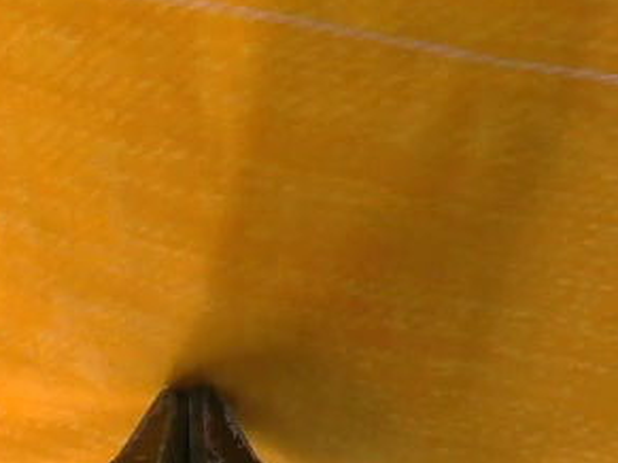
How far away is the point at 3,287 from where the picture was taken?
0.136m

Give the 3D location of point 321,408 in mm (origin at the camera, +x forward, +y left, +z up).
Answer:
(132, -2, -28)

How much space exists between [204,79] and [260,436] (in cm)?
6.4

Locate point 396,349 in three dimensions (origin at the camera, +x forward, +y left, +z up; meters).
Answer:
(0.121, -0.012, -0.017)

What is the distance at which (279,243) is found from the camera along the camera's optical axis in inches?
4.51

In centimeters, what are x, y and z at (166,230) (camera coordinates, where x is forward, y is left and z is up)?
(12.0, 2.1, 0.0)

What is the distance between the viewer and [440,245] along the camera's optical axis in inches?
4.28

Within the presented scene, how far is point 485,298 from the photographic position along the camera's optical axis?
11.1cm

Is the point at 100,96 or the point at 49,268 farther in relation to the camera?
the point at 49,268

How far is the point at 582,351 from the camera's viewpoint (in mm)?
112

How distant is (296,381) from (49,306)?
4.3cm

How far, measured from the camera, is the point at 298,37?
9.9 cm

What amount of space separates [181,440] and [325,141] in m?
0.045

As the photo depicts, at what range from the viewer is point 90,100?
111 millimetres

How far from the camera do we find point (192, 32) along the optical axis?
0.102 m

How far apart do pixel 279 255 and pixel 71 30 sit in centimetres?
4.1

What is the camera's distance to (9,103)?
114 millimetres

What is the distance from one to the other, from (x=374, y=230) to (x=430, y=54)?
2.5cm
